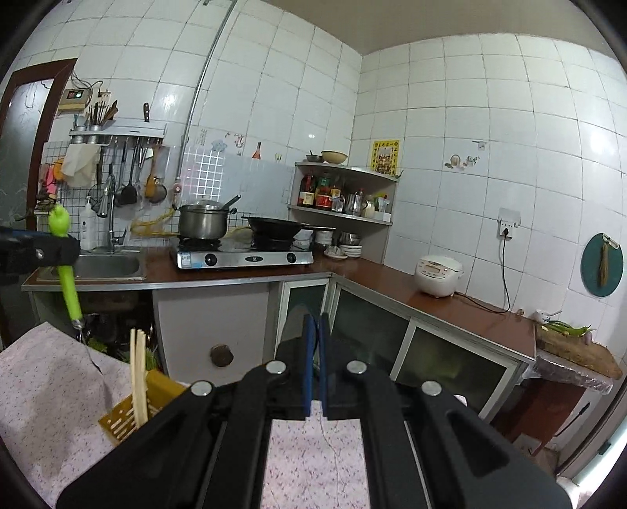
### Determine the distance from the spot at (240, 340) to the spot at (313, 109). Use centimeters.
169.3 centimeters or so.

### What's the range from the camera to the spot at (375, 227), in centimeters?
Roughly 179.2 centimeters.

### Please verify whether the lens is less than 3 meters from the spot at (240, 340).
Yes.

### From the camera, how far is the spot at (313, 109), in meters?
Estimated at 1.629 meters.

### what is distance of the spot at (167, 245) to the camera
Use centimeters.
It's roughly 123.1 centimeters from the lens.

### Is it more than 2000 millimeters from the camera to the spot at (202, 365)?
No.

